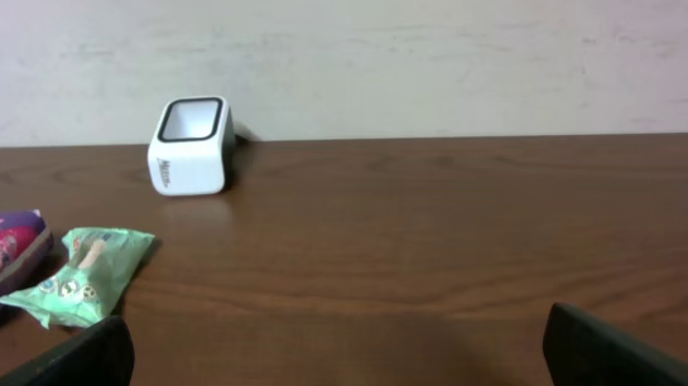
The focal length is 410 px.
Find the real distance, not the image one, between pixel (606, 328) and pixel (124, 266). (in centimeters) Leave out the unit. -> 36
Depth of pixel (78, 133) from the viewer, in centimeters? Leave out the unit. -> 64
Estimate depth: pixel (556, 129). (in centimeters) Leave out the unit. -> 59
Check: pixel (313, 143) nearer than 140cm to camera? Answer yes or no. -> yes
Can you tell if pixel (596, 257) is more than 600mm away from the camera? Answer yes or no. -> no
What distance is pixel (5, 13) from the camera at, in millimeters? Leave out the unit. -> 555
